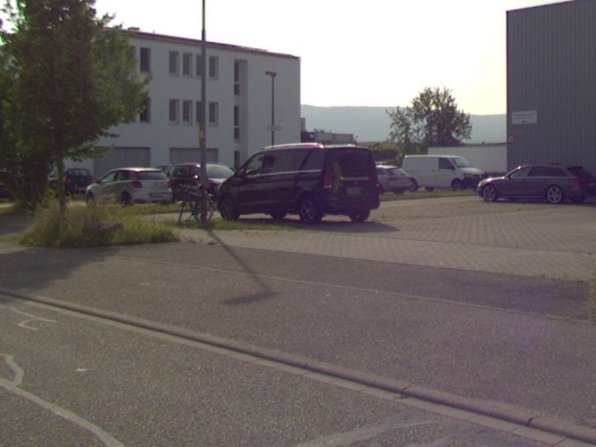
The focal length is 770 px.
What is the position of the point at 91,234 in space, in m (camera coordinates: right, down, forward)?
(-3.83, 0.16, 15.07)

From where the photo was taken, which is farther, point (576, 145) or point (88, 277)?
point (576, 145)

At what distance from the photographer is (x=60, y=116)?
52.8 feet

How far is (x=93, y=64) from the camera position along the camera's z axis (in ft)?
57.6

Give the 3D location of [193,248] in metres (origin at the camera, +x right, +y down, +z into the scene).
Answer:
(-1.84, 0.41, 14.34)

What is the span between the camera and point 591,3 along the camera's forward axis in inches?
1108

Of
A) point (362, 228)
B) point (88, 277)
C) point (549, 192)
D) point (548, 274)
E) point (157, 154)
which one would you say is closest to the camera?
point (548, 274)

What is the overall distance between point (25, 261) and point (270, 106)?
42.9 m

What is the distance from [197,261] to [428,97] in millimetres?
63072

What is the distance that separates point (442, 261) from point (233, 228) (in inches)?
298

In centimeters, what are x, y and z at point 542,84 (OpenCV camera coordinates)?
(1000, -547, 3005)

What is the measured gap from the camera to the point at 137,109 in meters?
25.7

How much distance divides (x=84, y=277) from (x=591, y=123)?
22.9m

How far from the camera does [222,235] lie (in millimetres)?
16971

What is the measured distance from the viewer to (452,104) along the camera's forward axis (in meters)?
73.6

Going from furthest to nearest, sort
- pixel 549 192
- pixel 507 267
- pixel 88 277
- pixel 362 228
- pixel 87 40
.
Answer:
pixel 549 192
pixel 362 228
pixel 87 40
pixel 88 277
pixel 507 267

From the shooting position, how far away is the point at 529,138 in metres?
30.8

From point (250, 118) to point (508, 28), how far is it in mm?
26472

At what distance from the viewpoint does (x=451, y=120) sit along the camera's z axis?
71905 millimetres

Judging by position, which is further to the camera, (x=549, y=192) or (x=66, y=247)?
(x=549, y=192)

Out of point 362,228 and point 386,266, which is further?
point 362,228

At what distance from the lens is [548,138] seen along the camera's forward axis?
3008 cm

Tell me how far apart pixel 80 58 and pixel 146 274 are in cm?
660
